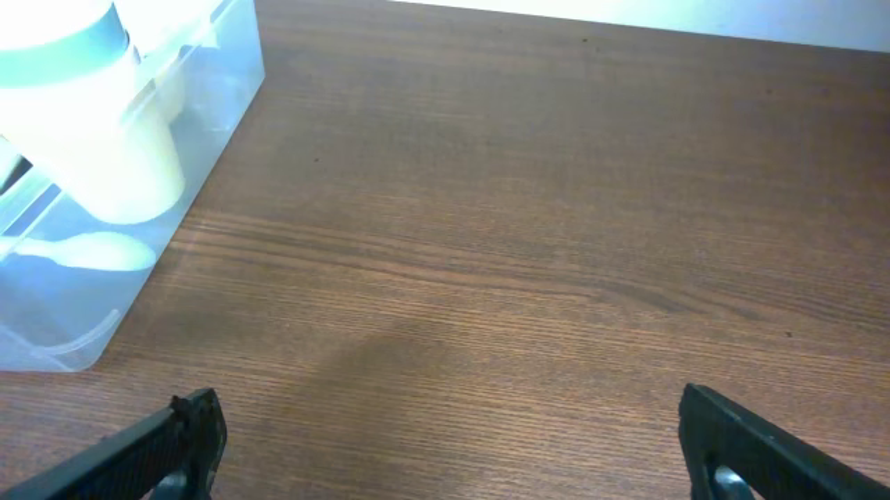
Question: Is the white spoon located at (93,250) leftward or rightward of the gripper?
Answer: Left

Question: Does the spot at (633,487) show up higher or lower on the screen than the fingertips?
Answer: Lower

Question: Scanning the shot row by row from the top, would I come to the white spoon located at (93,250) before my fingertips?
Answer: Yes

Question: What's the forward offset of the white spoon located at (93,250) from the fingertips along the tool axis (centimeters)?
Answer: 12.1 cm

